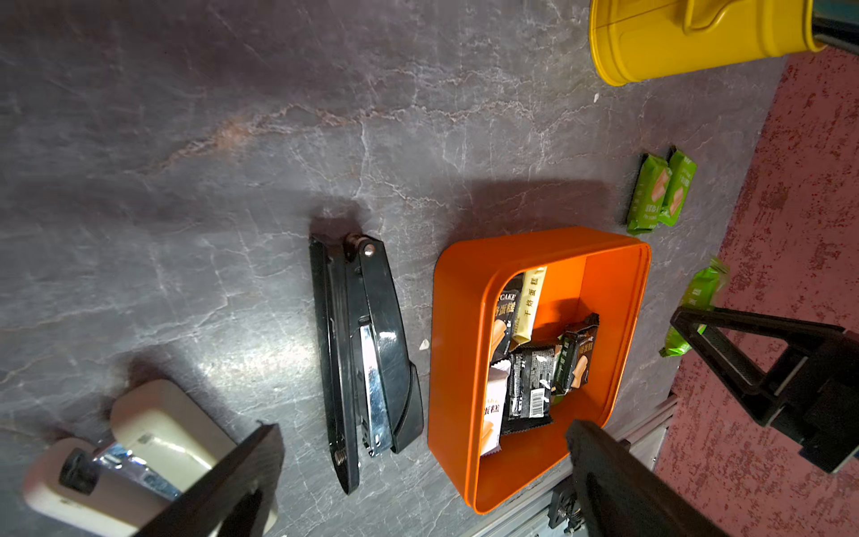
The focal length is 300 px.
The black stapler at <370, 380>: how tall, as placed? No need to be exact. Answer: Its top is 4 cm up.
